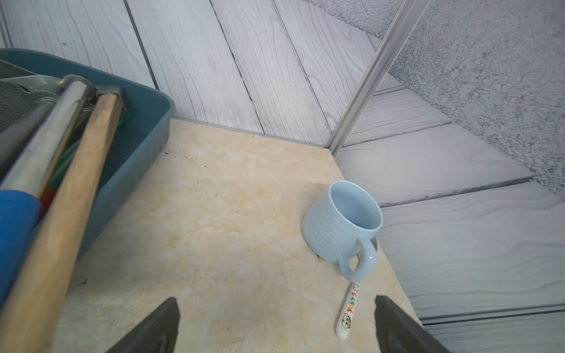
| the white spoon located at (x=349, y=309) up/down from approach axis (gripper frame) | 16.6 cm down |
| the box located at (x=138, y=152) from fingertips, gripper axes | 17.0 cm left; 1.7 cm up; 16.5 cm forward |
| the light blue mug located at (x=342, y=226) lateral offset from the fingertips | 8.4 cm right |
| the white spoon located at (x=349, y=309) side relative to gripper (left/right) | right |
| the light blue mug located at (x=342, y=226) forward separation from the gripper tips along the gripper's pointing direction | 15.5 cm |
| the white spoon located at (x=349, y=309) approach depth from the gripper tips | 10.7 cm |
